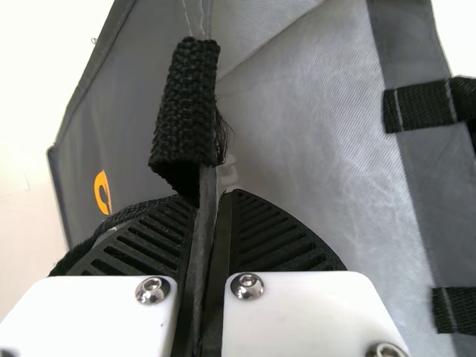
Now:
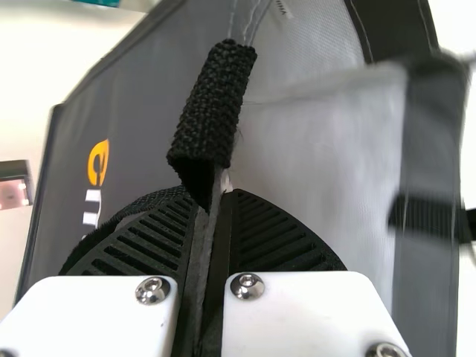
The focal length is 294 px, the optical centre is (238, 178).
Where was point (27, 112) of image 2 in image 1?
out of view
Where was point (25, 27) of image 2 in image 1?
out of view
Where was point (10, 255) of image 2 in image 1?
out of view
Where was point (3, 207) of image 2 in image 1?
out of view
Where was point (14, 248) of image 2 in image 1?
out of view
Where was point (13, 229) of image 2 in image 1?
out of view
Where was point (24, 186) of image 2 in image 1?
out of view
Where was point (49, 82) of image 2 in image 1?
out of view
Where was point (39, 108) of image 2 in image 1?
out of view
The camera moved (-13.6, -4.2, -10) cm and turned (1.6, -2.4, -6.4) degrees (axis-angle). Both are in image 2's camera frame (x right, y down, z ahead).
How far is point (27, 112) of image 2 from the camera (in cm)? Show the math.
Match in image 1: out of view, so can't triangulate
Depth by eye: about 44.8 cm
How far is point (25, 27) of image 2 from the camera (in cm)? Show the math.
Match in image 1: out of view, so can't triangulate
Depth by eye: about 48.8 cm
